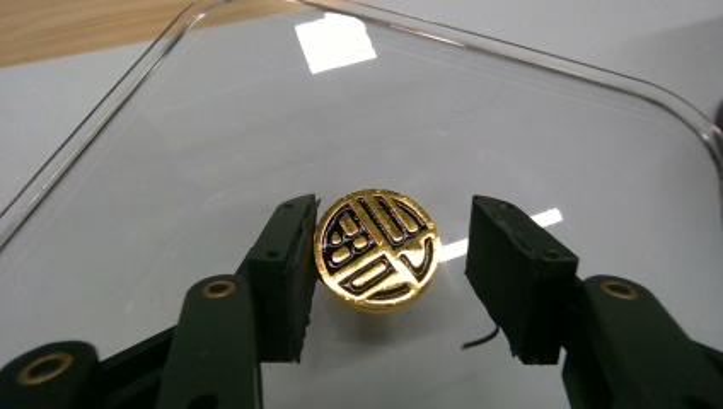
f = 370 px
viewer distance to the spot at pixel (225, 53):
199 mm
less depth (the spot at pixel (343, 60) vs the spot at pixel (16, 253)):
The spot at pixel (16, 253)
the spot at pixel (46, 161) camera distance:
168 mm
